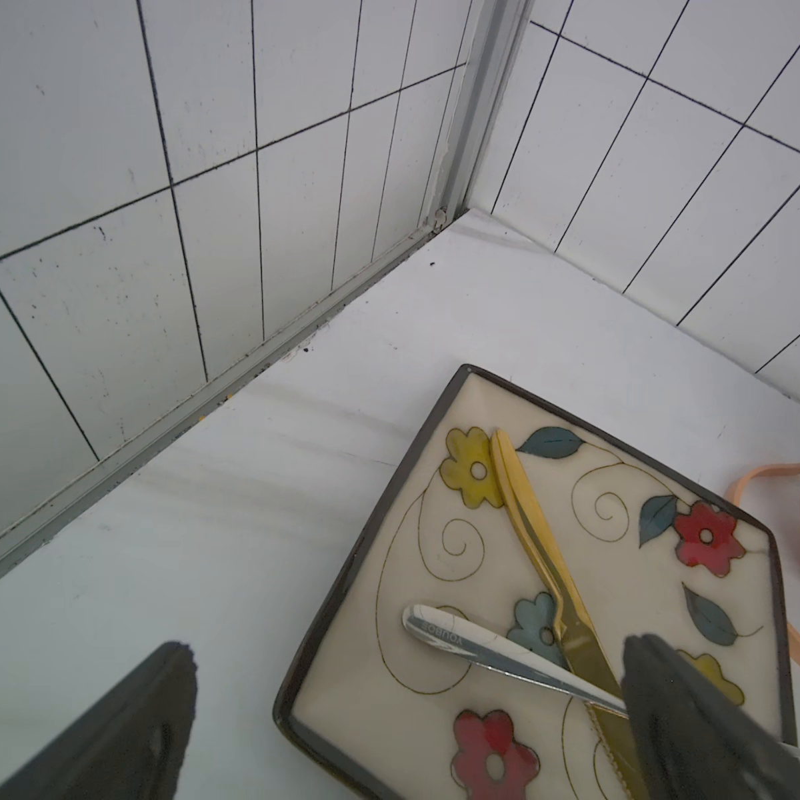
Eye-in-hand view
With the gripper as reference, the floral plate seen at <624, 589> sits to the right.
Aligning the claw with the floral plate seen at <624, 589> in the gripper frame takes 12.4 cm right and 9.9 cm down.
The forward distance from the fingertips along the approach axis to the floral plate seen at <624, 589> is 10.4 cm.
